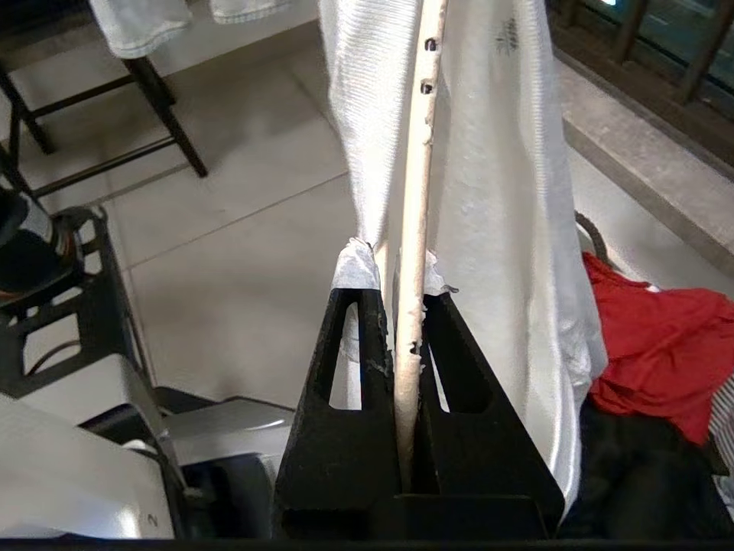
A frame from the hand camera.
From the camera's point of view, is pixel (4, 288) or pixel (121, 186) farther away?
Pixel (121, 186).

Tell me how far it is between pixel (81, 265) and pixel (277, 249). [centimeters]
64.8 centimetres.

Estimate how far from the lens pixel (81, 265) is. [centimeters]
54.1 centimetres.

